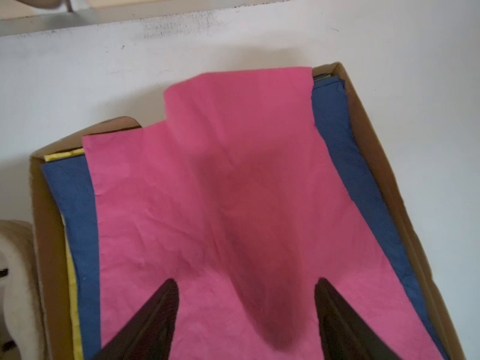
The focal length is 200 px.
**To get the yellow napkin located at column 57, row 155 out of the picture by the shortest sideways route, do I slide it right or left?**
Left.

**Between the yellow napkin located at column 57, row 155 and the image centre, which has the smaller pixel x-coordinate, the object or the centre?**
The object.

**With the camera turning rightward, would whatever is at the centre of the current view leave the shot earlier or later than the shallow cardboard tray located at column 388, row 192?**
Earlier.

